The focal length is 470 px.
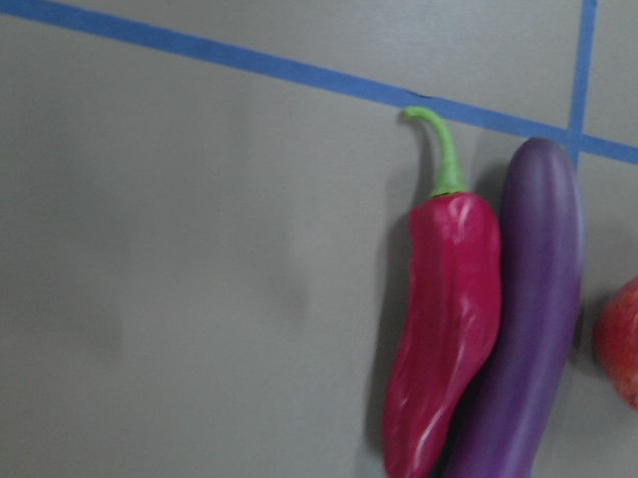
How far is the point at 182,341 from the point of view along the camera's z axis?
0.694 ft

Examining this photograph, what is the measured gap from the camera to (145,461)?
20.8 cm

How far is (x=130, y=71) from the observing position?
204 mm

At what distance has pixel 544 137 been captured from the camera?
0.769 feet

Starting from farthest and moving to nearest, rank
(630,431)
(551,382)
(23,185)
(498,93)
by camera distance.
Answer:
(630,431) > (498,93) > (551,382) > (23,185)

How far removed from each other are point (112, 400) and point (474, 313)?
6.39 inches

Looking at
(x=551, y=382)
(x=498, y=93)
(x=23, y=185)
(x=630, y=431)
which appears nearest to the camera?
(x=23, y=185)

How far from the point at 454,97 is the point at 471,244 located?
82mm

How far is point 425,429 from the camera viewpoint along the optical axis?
211 millimetres

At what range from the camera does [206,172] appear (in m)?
0.21

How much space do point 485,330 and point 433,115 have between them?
10.7cm

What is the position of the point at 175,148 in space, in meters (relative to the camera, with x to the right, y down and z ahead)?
(-0.064, -0.040, 0.210)

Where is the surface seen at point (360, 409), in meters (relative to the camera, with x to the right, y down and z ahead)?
(0.020, 0.084, 0.232)

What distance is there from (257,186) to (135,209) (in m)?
0.05

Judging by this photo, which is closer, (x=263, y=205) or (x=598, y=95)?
(x=263, y=205)

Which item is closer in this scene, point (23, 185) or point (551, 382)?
point (23, 185)

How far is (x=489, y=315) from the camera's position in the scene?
20.9 centimetres

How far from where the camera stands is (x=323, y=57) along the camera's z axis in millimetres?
226

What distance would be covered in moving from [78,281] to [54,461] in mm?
77

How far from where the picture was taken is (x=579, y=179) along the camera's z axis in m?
0.26

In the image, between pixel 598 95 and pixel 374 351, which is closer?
pixel 374 351

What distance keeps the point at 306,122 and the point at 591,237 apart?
175mm

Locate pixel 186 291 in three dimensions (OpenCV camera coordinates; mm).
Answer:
(-60, 24, 212)
